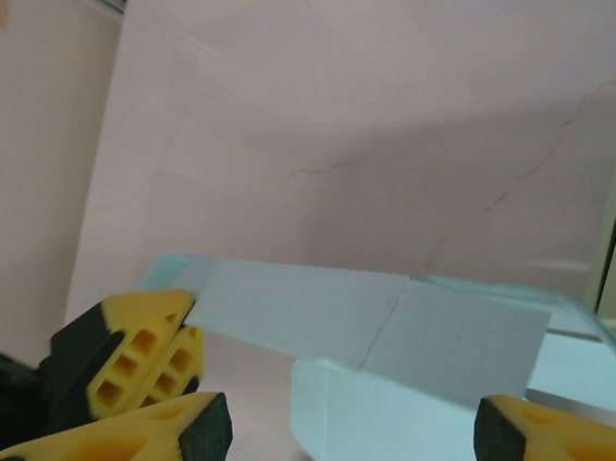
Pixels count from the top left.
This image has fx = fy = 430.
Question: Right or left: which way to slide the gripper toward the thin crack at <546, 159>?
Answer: To grasp the thin crack at <546, 159>, the jaws have to slide right.

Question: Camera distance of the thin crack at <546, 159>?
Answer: As far as I can tell, the thin crack at <546, 159> is 26.1 cm from the camera.

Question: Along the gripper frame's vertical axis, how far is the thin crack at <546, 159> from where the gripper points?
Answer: For the arm to point straight at the thin crack at <546, 159>, its up/down shift in the gripper's own frame is 1.1 cm up.

